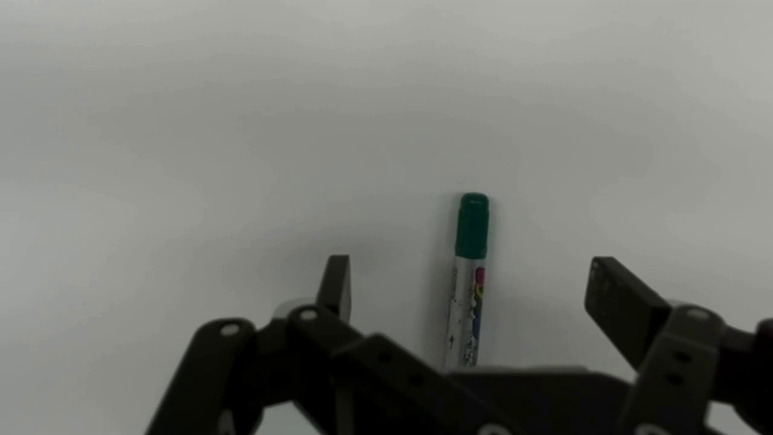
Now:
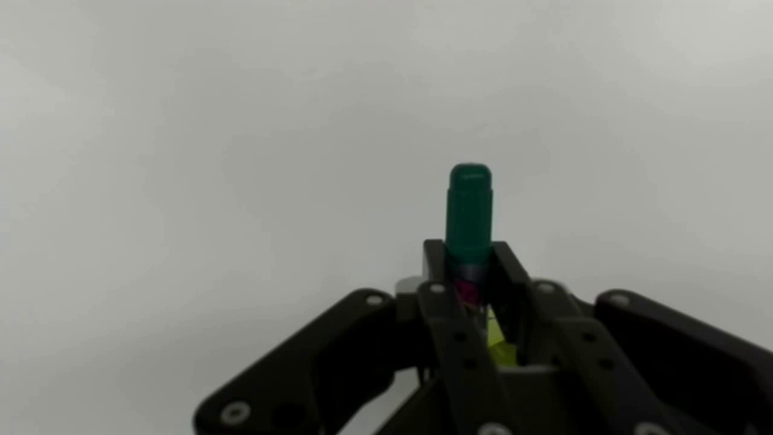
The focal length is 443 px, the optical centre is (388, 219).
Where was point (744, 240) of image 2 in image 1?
out of view
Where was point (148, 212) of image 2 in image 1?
[78, 263]
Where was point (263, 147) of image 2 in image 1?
[233, 222]
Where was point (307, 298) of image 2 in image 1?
hidden
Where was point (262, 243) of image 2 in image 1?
hidden
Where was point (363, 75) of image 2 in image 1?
[378, 168]
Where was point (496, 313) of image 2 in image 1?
on the gripper
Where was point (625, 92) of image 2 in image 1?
[692, 267]
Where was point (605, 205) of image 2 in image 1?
hidden
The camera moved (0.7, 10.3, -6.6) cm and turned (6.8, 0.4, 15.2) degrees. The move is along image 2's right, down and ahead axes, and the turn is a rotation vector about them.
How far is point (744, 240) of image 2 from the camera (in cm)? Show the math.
Match in image 1: out of view, so can't triangulate
Depth ~ 33.9 cm
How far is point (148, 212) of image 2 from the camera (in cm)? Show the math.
Match in image 1: (78, 263)
Lens distortion: small
With the camera's turn undone = (78, 263) rotated by (-6.8, -0.4, -15.2) degrees = (94, 401)
Disparity in y = 401 - 212 = 189 px
Pixels from centre = 401 - 219 = 182 px
Depth = (focal length * move down - pixels from centre * move ahead) / disparity = (443 * 10.3 - 182 * (-6.6)) / 189 = (4562.9 - (-1201.2)) / 189 = 5764.1 / 189 = 30.5 cm
